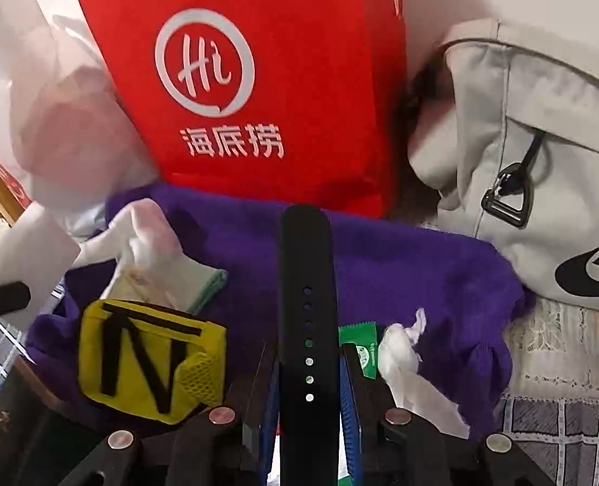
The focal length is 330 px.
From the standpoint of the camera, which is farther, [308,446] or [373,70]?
[373,70]

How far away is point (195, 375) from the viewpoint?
17.5 cm

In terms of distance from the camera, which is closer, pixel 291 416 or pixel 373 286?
pixel 291 416

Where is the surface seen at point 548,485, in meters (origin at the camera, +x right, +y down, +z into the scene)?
(0.052, 0.050, 0.040)

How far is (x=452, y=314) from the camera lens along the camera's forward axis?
0.622ft

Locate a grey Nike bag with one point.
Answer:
[589,171]

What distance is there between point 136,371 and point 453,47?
288 mm

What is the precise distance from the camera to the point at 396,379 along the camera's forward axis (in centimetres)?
16.9

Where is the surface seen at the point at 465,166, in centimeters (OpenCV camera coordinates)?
(11.0, -5.4, 19.9)

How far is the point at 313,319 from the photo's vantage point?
4.28 inches

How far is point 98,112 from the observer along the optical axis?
285 millimetres

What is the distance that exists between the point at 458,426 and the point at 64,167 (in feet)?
1.26

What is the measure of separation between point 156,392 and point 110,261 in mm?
156

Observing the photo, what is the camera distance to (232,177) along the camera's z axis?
0.27 metres

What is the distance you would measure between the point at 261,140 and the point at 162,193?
0.14 metres

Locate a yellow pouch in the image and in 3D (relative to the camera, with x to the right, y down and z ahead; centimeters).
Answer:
(153,360), at (-9.4, 7.3, 18.7)

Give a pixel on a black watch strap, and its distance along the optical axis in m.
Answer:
(305,333), 0.107 m

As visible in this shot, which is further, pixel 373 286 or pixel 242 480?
pixel 373 286

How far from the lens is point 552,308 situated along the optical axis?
0.19 m

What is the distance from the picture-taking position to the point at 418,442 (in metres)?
0.06

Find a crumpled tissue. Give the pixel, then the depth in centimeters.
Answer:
(411, 376), 16.4 centimeters
